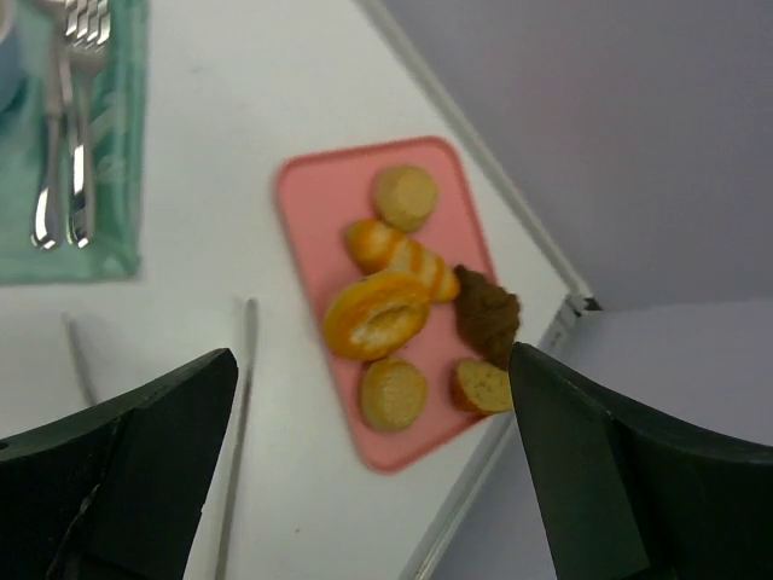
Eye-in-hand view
Distance from the fingertips to the golden bread roll at column 377, row 313: 25 cm.
Projected onto the approach axis, the distance from the fingertips to the pink tray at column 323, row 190 comes to 28 cm.
The off-center distance of the pink tray from the gripper centerline is 6 cm left.
